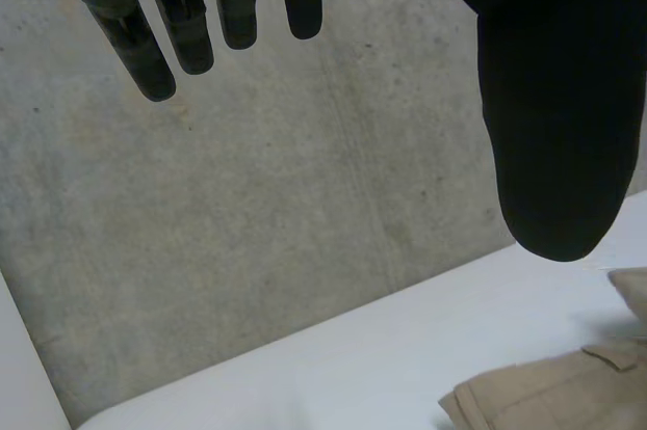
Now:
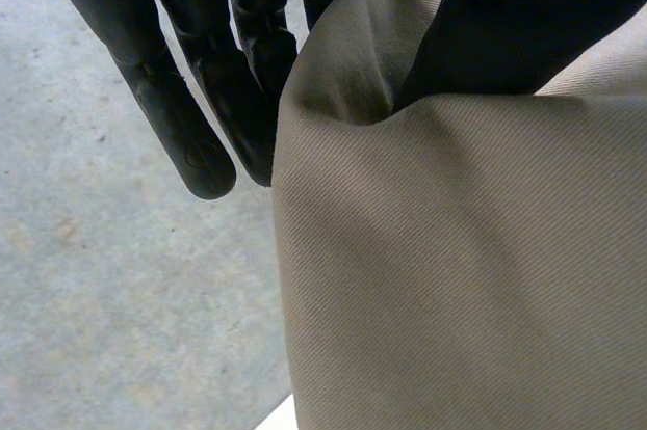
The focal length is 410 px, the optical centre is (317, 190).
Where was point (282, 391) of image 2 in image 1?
[309, 318]
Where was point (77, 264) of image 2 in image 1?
[180, 144]
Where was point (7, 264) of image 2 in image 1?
[125, 122]
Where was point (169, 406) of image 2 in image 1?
[213, 293]
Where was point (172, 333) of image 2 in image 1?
[236, 234]
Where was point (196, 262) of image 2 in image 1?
[278, 180]
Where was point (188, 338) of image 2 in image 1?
[249, 243]
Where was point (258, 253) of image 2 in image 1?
[333, 193]
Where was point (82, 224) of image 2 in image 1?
[195, 111]
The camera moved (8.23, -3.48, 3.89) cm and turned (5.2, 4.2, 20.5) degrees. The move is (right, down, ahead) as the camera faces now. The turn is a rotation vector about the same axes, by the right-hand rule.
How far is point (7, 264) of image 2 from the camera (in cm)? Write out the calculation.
In image 1: (125, 122)
Lens distortion: small
With the camera's turn undone = (125, 122) rotated by (-5.2, -4.2, -20.5) degrees = (83, 236)
Parallax in x = 83 - 7 = 76 px
Pixels from centre = 83 - 317 = -234 px
Depth = (focal length × move right - pixels from centre × move ahead) / parallax = (410 × 8.23 - (-234) × 3.89) / 76 = (3374.3 - (-910.26)) / 76 = 4284.56 / 76 = 56.4 cm
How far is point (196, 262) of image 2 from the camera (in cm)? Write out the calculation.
In image 1: (278, 180)
Lens distortion: small
With the camera's turn undone = (278, 180) rotated by (-5.2, -4.2, -20.5) degrees = (253, 236)
Parallax in x = 253 - 196 = 57 px
Pixels from centre = 253 - 317 = -64 px
Depth = (focal length × move right - pixels from centre × move ahead) / parallax = (410 × 8.23 - (-64) × 3.89) / 57 = (3374.3 - (-248.96)) / 57 = 3623.26 / 57 = 63.6 cm
